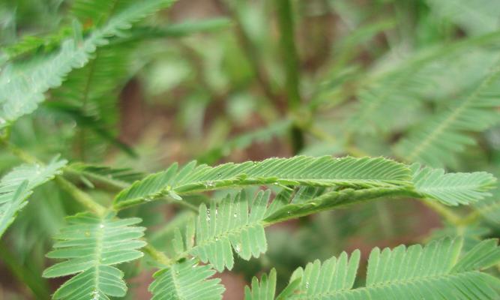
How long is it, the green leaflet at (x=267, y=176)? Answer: 0.042 metres.
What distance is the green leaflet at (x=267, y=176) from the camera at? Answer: Depth: 0.114 metres.
